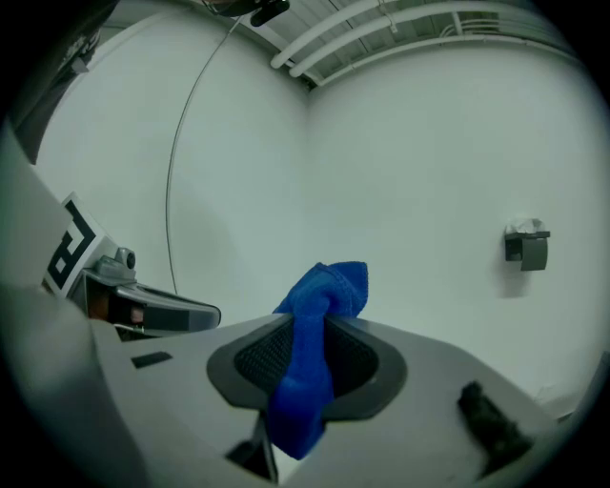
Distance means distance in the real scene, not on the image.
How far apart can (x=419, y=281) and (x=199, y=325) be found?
26.57 inches

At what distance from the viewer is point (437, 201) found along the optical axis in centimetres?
45.4

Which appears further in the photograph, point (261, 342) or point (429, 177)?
point (429, 177)

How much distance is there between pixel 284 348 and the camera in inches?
3.40

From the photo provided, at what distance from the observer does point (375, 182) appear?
2.071ft

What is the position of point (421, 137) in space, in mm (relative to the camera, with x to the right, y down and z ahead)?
(536, -495, 477)

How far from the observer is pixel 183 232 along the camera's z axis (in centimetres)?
44.4

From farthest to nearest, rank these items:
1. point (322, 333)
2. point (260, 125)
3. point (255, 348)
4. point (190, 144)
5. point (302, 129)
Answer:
point (302, 129) → point (260, 125) → point (190, 144) → point (322, 333) → point (255, 348)

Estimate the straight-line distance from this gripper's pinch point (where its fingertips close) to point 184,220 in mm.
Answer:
591

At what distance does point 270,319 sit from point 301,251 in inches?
31.90

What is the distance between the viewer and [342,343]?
0.256ft

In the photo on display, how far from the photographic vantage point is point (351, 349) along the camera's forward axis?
0.228 ft

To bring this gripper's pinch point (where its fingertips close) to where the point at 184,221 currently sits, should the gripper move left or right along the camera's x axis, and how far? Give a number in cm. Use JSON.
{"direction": "left", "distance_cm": 46.2}

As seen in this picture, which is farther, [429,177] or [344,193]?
[344,193]

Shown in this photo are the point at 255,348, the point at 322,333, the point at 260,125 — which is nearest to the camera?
the point at 255,348

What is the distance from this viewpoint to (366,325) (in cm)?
7.9

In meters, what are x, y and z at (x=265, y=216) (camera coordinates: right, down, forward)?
(-0.221, -0.137, 0.729)

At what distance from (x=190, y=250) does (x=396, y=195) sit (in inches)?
34.90

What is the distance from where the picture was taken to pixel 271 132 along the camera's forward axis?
74.6cm

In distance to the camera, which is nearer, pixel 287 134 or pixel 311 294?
pixel 311 294

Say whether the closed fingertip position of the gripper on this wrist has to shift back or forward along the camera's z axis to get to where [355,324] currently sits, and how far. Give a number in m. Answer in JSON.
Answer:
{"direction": "back", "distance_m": 0.025}

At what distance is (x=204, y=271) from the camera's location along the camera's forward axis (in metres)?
0.502

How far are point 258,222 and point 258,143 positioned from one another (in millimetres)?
454

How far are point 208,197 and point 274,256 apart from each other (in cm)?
43.2

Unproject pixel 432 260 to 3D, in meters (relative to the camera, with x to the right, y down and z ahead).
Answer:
(0.490, 0.070, 0.460)

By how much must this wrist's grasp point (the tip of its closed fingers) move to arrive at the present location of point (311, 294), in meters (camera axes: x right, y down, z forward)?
(0.010, -0.015, -0.006)

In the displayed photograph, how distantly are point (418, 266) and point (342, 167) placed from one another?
0.638 m
